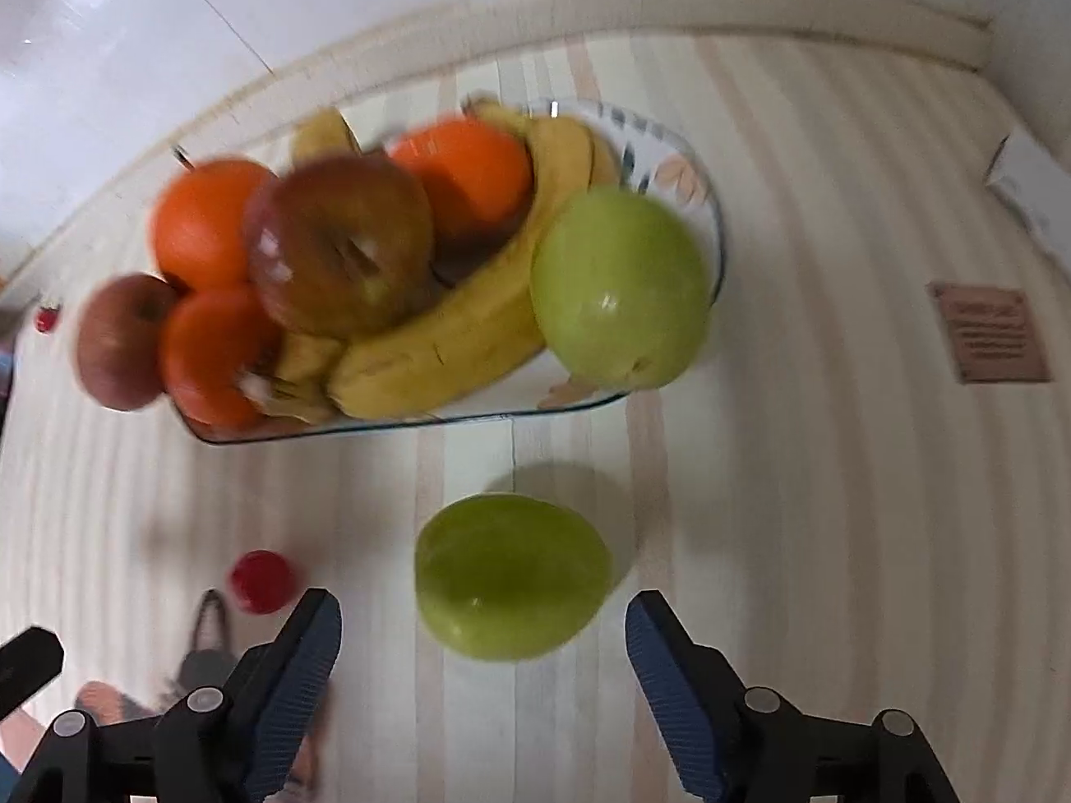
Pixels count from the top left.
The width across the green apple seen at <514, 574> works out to 59 millimetres.
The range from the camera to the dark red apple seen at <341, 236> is 135 millimetres.
